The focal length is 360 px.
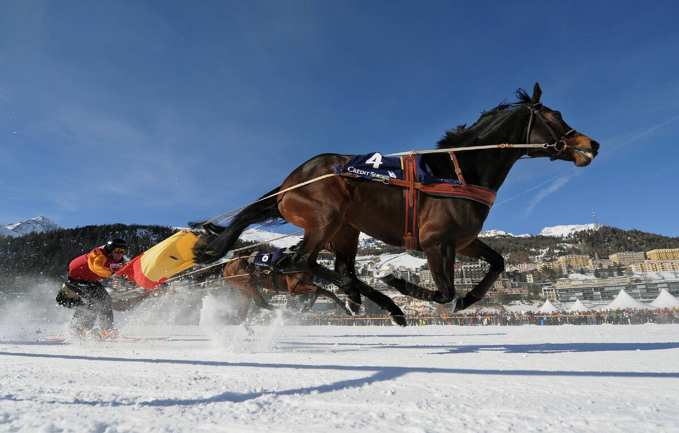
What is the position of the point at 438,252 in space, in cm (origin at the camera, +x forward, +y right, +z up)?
(384, 104, -38)

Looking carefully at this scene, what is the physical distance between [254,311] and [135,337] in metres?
3.01

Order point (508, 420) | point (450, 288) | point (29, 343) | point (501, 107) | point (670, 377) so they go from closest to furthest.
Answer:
point (508, 420) → point (670, 377) → point (450, 288) → point (501, 107) → point (29, 343)

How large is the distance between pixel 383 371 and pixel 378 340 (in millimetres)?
5132

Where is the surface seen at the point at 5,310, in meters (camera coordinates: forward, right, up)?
(14.20, -13.02, -3.67)

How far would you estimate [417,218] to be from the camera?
4.02m

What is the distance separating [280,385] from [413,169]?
8.86ft

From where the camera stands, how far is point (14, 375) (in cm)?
258

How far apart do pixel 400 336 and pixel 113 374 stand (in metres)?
8.31

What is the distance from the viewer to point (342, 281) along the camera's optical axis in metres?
4.27

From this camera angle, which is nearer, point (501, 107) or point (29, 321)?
point (501, 107)

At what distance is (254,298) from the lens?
30.1 ft

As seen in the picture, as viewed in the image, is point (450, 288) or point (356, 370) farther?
point (450, 288)

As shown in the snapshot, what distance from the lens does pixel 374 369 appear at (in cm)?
294

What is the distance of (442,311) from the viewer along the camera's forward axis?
47.5 meters

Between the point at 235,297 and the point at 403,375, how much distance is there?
41.8ft

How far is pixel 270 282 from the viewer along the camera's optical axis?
951 cm

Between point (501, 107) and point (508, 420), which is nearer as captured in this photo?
point (508, 420)

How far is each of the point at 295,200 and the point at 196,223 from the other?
2228 mm

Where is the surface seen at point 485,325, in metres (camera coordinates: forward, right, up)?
(24.38, 9.78, -7.28)

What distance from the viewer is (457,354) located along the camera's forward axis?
14.6ft

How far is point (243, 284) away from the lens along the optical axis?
9.25m

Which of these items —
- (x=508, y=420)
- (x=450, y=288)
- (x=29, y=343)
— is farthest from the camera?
(x=29, y=343)
